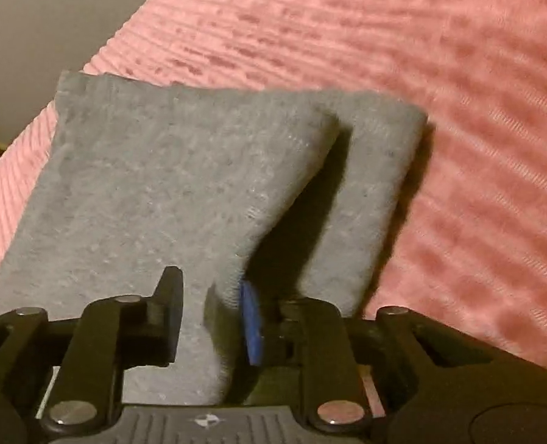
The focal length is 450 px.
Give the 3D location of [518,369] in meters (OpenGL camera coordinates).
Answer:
(0.043, -0.026, -0.066)

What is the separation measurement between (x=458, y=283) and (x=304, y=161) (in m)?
0.065

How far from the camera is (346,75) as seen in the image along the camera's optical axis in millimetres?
203

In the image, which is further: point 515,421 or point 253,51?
point 253,51

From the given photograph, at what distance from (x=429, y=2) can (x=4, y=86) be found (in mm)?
1879

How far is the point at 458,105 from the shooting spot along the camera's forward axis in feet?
0.532

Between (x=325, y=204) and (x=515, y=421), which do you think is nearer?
(x=515, y=421)

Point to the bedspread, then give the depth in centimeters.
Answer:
(505, 3), 16.4 centimeters

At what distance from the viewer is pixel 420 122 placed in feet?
0.504

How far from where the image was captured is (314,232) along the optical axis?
6.02 inches

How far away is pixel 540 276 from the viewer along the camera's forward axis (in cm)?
12.0

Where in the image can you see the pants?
[152, 176]

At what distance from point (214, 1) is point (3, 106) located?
1.738 meters

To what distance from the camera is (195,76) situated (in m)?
0.280

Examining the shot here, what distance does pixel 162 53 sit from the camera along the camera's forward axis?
1.052 feet

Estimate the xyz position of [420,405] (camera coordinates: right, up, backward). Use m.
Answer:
(0.022, -0.028, -0.061)

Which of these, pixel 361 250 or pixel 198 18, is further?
pixel 198 18

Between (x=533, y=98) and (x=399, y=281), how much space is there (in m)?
0.084

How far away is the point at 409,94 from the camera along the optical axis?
178 mm
